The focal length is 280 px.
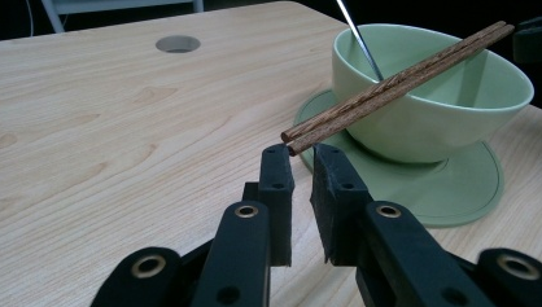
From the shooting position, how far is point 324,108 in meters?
0.248

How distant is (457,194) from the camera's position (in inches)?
7.34

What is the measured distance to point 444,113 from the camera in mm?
142

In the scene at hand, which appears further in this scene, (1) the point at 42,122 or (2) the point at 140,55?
(2) the point at 140,55

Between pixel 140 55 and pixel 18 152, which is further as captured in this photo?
pixel 140 55

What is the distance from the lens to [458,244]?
164mm

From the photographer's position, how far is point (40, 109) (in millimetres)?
220

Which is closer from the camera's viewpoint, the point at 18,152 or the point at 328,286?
the point at 328,286

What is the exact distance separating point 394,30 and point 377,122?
0.351 feet

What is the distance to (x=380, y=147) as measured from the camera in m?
0.182

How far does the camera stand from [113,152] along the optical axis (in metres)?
0.194

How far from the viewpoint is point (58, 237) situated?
5.78 inches

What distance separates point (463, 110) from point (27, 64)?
1.172ft

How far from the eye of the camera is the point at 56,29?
1.346 metres

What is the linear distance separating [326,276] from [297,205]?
46 mm

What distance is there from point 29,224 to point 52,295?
0.047 m

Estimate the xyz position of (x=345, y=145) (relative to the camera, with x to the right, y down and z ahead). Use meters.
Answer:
(0.056, -0.006, 0.212)

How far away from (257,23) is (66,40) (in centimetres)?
23.0

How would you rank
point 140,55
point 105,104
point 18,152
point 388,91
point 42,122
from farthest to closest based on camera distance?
point 140,55
point 105,104
point 42,122
point 18,152
point 388,91

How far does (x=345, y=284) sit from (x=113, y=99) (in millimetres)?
227

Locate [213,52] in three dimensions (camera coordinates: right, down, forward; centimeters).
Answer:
(-6.5, -11.4, 31.8)

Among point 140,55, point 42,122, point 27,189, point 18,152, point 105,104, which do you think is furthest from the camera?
point 140,55

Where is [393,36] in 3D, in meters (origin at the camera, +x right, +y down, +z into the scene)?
(0.100, -0.095, 0.228)
